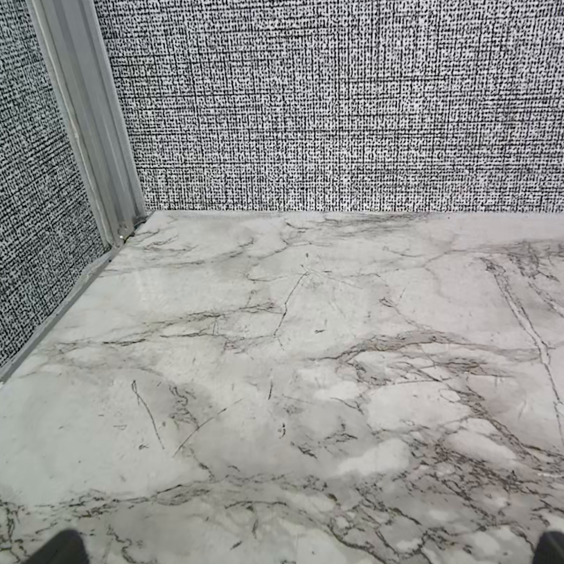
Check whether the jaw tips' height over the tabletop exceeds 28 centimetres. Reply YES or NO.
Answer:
NO
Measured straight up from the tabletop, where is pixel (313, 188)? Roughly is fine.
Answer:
Its height is 0 centimetres.
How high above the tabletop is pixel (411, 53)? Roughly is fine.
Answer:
Its height is 12 centimetres.
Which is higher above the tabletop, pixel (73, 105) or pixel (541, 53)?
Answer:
It's pixel (541, 53).
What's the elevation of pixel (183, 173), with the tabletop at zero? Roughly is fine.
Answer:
Its height is 2 centimetres.
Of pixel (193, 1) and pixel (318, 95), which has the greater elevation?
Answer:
Pixel (193, 1) is higher.
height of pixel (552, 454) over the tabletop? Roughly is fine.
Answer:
Its height is 0 centimetres.
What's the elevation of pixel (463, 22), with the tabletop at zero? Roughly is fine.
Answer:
It's 15 centimetres up.
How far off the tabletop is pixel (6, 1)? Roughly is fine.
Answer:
It's 19 centimetres up.
